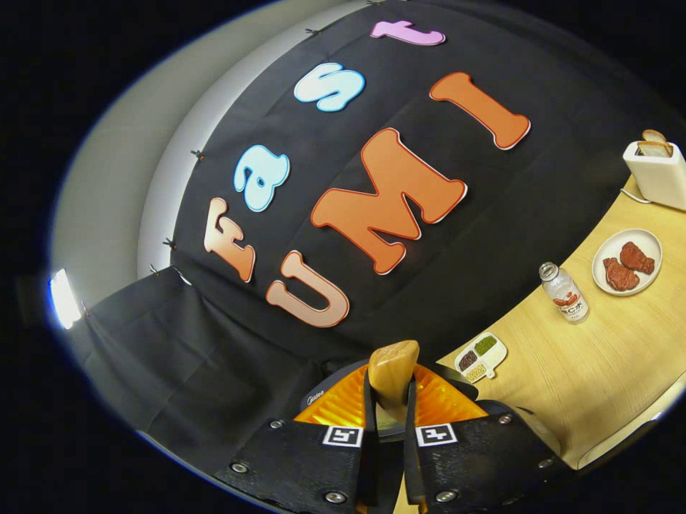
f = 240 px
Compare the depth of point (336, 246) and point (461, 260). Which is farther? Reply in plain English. Between point (336, 246) and point (461, 260), the greater distance from the camera belongs to point (336, 246).
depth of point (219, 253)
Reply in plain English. The z-distance from the camera to point (219, 253) is 0.867 meters.
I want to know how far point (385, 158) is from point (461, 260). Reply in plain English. Point (461, 260) lies at a distance from point (385, 158) of about 0.378 meters.
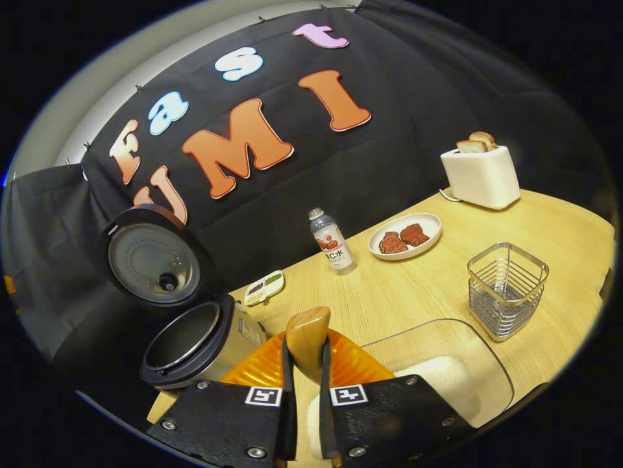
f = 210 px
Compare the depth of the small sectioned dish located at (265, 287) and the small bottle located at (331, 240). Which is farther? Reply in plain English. Between the small sectioned dish located at (265, 287) and the small bottle located at (331, 240), the greater distance from the camera belongs to the small sectioned dish.
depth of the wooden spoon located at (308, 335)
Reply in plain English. The z-distance from the camera to the wooden spoon located at (308, 335) is 0.101 meters.
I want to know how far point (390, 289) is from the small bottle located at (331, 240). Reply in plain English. The small bottle located at (331, 240) lies at a distance from point (390, 289) of about 0.195 meters.
